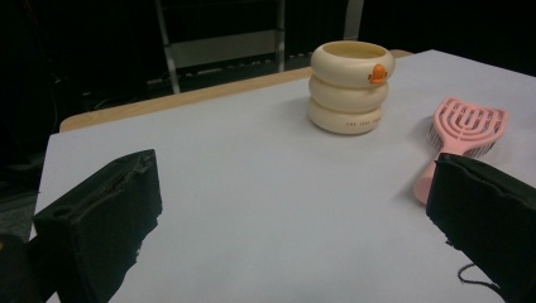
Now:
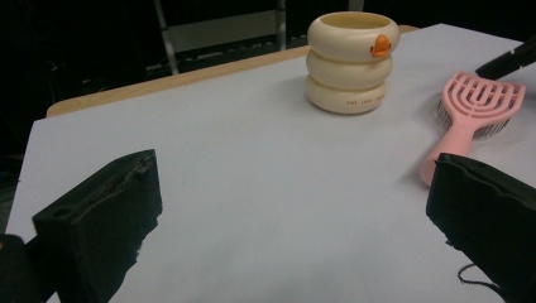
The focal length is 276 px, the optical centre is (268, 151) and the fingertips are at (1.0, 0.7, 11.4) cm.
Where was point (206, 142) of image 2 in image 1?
[215, 157]
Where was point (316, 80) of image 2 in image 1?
[318, 102]
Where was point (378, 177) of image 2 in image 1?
[376, 194]
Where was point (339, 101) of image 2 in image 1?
[339, 122]
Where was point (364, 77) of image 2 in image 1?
[362, 101]
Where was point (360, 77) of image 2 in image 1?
[359, 101]
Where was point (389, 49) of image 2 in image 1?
[386, 77]
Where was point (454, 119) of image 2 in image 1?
[444, 141]
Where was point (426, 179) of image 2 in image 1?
[421, 196]
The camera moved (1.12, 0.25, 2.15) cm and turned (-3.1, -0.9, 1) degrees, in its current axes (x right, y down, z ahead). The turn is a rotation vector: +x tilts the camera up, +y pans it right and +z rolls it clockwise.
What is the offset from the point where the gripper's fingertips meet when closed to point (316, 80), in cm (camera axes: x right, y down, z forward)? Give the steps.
Match in image 1: (318, 102)
Lens distortion: small
Corrected for the turn = (318, 102) rotated by (3.1, 0.9, -1) degrees = (322, 85)
Shift in x = 322 - 316 = 6 px, too small to triangulate
Depth ≈ 33.0 cm
Right of the camera = (x - centre x) × depth / focal length = (316 - 268) × 33.0 / 276 = 5.7 cm
Down from the camera = (y - centre y) × depth / focal length = (80 - 151) × 33.0 / 276 = -8.5 cm
From the fingertips = (right, down, depth) - fingertips = (5.7, -8.5, 33.0) - (1.0, 0.7, 11.4) = (4.7, -9.2, 21.6) cm
Would the fingertips close on that exact spot? no
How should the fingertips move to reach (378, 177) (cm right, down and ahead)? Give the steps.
Match in image 1: (376, 194)
Lens distortion: small
Corrected for the turn = (376, 194) rotated by (3.1, 0.9, -1) degrees = (381, 177)
Shift in x = 381 - 378 = 3 px, too small to triangulate
Depth ≈ 25.4 cm
Right of the camera = (x - centre x) × depth / focal length = (378 - 268) × 25.4 / 276 = 10.1 cm
Down from the camera = (y - centre y) × depth / focal length = (177 - 151) × 25.4 / 276 = 2.4 cm
From the fingertips = (right, down, depth) - fingertips = (10.1, 2.4, 25.4) - (1.0, 0.7, 11.4) = (9.1, 1.7, 14.0) cm
Would the fingertips close on that exact spot? no
